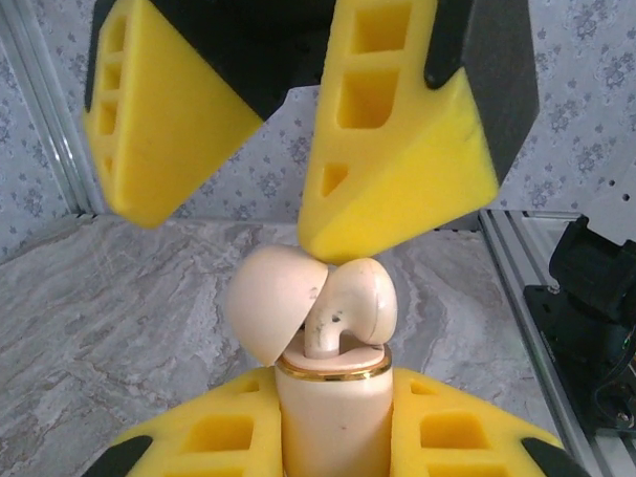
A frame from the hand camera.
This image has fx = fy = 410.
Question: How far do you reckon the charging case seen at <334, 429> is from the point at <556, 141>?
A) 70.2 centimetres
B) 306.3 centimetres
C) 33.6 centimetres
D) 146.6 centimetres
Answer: A) 70.2 centimetres

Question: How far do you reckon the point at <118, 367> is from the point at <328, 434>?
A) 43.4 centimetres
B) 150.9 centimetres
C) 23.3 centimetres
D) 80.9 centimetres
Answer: A) 43.4 centimetres

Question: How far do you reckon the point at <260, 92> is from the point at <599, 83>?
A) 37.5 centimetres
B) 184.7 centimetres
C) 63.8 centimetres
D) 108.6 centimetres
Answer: C) 63.8 centimetres

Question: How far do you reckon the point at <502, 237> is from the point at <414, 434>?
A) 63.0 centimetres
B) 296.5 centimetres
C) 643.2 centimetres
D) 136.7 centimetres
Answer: A) 63.0 centimetres

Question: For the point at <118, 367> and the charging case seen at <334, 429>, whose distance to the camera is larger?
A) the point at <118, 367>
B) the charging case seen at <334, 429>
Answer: A) the point at <118, 367>

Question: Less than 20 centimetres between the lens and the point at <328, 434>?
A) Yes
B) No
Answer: A) Yes

